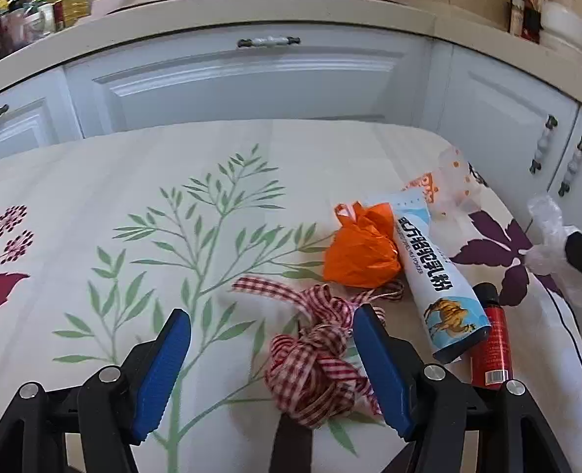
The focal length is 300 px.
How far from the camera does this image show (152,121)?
1.676 ft

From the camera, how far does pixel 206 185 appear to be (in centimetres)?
24.6

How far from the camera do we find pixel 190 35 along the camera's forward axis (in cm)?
42.4

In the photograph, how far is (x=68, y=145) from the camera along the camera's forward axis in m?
0.334

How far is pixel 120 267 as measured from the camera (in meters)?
0.175

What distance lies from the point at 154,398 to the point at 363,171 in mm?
247

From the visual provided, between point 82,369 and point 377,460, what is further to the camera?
point 82,369

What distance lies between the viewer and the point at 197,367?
5.20 inches

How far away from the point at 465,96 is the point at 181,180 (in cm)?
63.3

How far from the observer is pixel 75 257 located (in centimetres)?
17.9

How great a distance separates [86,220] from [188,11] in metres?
0.408

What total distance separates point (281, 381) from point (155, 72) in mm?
552

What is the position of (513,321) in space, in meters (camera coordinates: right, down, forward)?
(0.143, 0.053, 0.149)

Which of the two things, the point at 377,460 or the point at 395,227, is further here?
the point at 395,227

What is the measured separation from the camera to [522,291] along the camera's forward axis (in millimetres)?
165

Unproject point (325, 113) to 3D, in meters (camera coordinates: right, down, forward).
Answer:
(0.079, -0.270, 0.626)

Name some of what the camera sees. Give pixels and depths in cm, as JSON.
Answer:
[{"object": "orange plastic bag", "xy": [361, 252], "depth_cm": 15.0}, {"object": "flowered tablecloth", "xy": [71, 222], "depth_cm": 20.8}, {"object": "red tube", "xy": [494, 340], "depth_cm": 12.1}, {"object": "orange-printed wrapper", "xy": [449, 183], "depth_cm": 20.8}, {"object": "red-checked ribbon", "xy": [316, 365], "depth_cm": 11.0}]

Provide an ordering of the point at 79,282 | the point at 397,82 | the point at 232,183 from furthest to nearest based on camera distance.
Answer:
the point at 397,82 > the point at 232,183 > the point at 79,282
